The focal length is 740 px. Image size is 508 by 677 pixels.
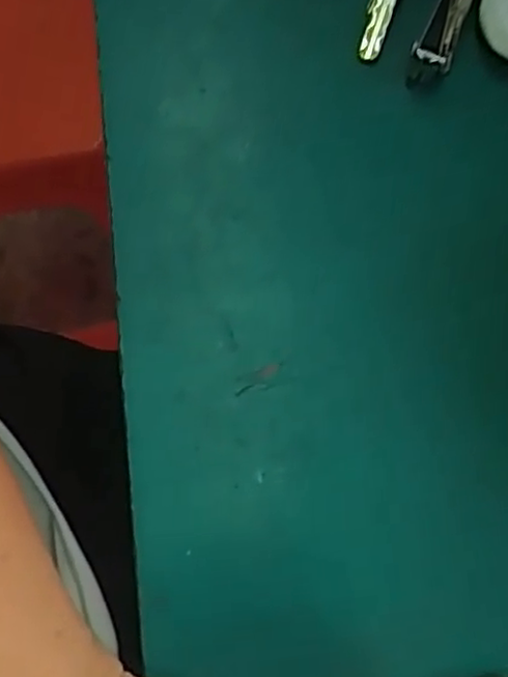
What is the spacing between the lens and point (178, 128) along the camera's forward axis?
28.7 cm

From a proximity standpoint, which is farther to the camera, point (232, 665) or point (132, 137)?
point (132, 137)

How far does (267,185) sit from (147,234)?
0.166ft

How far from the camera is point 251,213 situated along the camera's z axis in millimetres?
284

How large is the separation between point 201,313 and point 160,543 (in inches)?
3.22

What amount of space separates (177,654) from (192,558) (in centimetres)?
3.1

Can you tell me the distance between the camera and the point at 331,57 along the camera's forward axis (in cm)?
29.8

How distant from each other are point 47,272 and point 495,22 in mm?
931

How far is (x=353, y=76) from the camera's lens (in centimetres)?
29.7

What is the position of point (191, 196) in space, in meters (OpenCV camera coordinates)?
(-0.024, -0.052, 0.279)

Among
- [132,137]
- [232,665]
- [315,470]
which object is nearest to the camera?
[232,665]

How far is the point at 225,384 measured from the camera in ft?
0.85

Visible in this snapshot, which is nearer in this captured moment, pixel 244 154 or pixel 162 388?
pixel 162 388

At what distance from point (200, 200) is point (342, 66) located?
78mm

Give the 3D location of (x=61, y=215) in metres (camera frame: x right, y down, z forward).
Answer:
(-0.269, -0.172, 1.042)

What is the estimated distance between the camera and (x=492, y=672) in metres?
0.23

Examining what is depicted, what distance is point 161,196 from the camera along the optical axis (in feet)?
0.90

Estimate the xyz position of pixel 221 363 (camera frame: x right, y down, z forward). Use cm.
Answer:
(-1.2, 0.9, 26.2)

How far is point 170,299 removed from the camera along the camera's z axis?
266 millimetres

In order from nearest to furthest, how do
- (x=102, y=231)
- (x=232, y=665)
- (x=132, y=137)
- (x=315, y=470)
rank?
1. (x=232, y=665)
2. (x=315, y=470)
3. (x=132, y=137)
4. (x=102, y=231)

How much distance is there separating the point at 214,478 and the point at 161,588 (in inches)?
1.58

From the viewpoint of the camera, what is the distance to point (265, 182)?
0.941ft

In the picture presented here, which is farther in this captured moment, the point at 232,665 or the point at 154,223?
the point at 154,223
